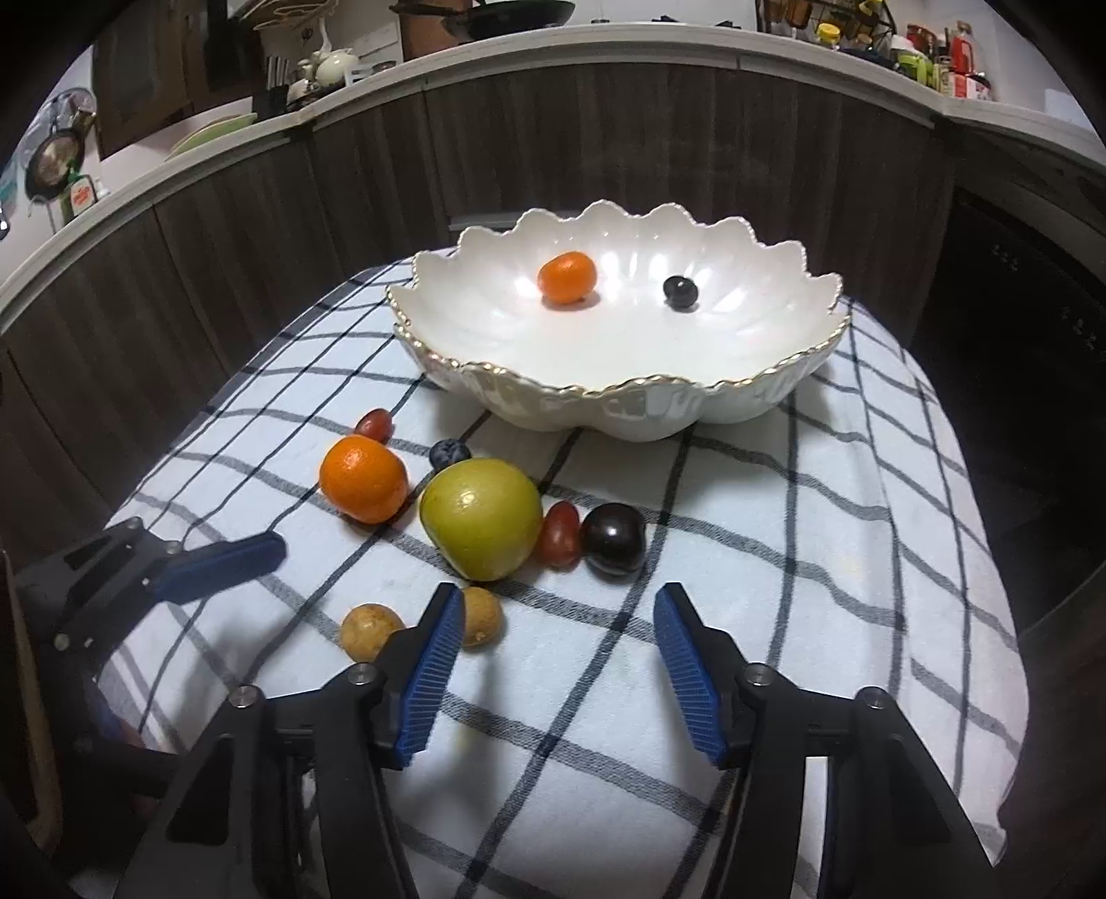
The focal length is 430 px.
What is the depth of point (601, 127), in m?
0.549
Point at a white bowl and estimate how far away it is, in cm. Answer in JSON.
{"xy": [628, 366], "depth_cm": 25.1}
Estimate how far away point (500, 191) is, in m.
0.698
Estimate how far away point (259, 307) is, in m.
0.742
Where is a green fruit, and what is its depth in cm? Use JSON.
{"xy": [482, 510], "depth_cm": 14.6}
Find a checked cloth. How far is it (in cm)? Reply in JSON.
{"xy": [820, 529], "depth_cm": 16.6}
